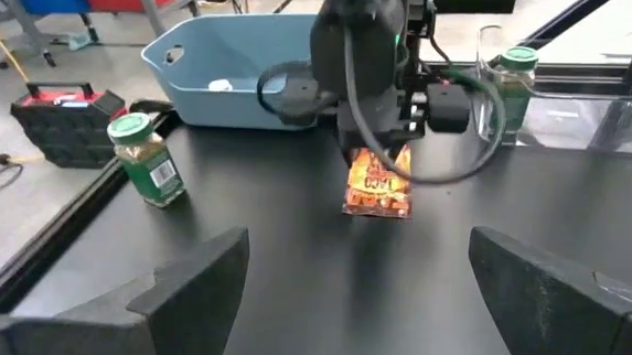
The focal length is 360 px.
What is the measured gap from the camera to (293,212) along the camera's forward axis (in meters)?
0.417

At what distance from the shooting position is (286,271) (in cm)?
35.7

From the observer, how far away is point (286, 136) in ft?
1.751

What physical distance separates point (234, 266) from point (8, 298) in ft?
1.328

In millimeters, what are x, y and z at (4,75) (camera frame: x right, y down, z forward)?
(-2703, -887, 3178)

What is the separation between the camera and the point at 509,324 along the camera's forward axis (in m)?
0.086

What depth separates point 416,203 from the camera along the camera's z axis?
40.8 centimetres

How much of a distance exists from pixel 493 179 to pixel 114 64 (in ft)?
11.450

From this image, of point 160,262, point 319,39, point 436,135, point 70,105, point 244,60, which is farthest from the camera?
point 70,105

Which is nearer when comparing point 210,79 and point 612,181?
point 612,181

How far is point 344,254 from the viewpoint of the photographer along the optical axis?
0.366 meters

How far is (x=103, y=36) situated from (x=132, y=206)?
158.89 inches

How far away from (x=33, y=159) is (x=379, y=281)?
2567 millimetres

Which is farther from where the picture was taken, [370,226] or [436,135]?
[436,135]

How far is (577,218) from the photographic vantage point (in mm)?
367

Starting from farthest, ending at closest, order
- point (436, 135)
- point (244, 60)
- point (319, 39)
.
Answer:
point (244, 60) > point (436, 135) > point (319, 39)

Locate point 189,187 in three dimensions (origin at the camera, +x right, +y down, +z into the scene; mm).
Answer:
(-164, 14, 469)

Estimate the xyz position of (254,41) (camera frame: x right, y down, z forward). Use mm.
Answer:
(-107, -236, 623)

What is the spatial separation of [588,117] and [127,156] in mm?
603

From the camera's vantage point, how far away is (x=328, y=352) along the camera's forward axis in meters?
0.289

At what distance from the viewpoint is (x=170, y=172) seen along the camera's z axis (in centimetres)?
43.4

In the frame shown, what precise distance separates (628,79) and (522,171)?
0.932 ft

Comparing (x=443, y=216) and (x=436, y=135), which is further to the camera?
(x=436, y=135)
